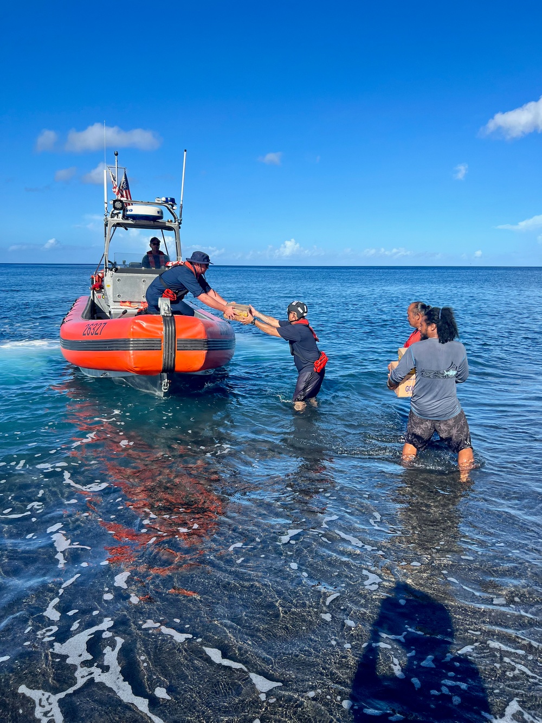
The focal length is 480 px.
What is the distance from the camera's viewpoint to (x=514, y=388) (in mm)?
9688

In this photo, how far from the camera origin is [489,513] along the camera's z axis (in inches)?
184

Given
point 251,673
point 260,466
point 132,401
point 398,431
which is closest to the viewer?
point 251,673

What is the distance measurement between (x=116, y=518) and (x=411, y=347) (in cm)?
349

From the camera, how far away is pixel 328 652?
9.77 ft

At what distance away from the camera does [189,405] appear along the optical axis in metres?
8.42

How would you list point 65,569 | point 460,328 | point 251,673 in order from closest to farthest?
point 251,673, point 65,569, point 460,328

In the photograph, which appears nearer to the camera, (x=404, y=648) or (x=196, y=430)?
(x=404, y=648)

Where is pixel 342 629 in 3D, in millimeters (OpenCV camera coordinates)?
(474, 1781, 3166)

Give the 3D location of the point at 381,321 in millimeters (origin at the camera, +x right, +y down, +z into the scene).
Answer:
(4906, -1751, 21062)

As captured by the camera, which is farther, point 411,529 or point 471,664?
point 411,529

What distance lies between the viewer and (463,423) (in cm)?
536

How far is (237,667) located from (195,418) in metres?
5.09

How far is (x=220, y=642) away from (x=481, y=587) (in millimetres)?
1962

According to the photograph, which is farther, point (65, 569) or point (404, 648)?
point (65, 569)

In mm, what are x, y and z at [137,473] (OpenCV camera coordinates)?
(-1588, 1333, 5656)

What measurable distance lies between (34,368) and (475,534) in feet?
32.3

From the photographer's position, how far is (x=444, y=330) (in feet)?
16.6

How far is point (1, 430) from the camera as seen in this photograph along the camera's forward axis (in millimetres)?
6977

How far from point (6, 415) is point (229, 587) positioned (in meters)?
5.69

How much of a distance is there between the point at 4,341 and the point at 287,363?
331 inches

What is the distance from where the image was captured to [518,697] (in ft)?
8.67

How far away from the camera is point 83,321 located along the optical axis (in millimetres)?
9320
